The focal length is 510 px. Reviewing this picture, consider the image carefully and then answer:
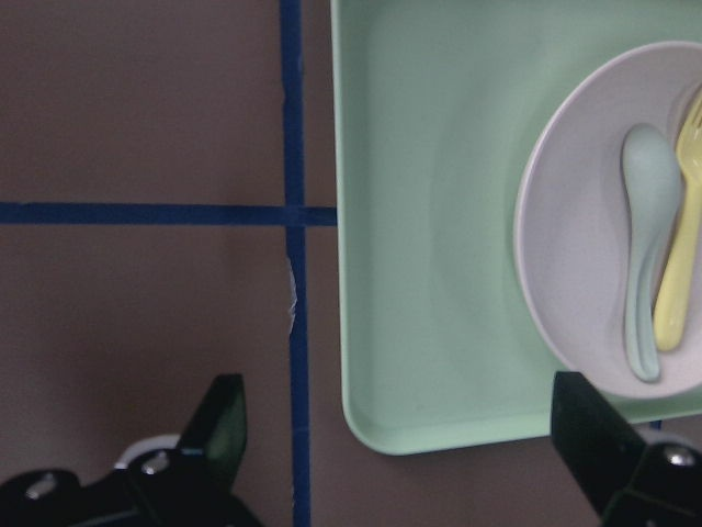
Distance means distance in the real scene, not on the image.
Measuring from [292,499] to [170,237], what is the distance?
15.3 cm

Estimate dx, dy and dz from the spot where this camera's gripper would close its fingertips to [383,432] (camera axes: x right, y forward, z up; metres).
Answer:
(0.001, 0.121, -0.054)

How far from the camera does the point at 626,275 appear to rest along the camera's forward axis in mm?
309

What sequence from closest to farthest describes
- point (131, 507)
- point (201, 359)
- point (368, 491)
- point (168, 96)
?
1. point (131, 507)
2. point (168, 96)
3. point (201, 359)
4. point (368, 491)

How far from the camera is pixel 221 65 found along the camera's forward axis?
232 millimetres

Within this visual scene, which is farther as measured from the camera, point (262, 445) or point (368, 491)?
point (368, 491)

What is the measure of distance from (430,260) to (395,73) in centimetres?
9.7

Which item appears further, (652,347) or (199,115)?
(652,347)

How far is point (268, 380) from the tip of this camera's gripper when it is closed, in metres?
0.120

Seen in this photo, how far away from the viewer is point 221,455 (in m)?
0.121

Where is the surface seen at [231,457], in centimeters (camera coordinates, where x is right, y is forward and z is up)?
(-3.3, 13.0, -5.0)

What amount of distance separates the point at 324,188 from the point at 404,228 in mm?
47

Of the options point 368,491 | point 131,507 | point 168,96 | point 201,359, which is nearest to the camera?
point 131,507

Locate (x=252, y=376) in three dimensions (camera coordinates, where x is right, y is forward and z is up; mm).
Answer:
(-54, 260, -58)

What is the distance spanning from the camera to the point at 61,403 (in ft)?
0.782

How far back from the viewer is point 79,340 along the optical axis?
23.6cm

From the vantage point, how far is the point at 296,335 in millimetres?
262

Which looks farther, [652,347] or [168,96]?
[652,347]

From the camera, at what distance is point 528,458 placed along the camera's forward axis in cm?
31.3

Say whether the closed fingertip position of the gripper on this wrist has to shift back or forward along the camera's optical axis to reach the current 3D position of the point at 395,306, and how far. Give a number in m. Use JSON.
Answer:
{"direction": "forward", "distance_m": 0.113}

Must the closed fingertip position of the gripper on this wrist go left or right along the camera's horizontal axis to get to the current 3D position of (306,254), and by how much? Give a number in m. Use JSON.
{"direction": "left", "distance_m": 0.038}

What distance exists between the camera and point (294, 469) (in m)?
0.274

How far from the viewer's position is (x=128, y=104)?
0.225m

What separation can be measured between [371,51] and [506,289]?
145mm

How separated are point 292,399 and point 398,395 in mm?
58

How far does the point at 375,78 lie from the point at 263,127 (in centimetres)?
6.0

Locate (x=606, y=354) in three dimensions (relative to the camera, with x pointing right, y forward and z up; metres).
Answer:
(0.148, 0.308, -0.056)
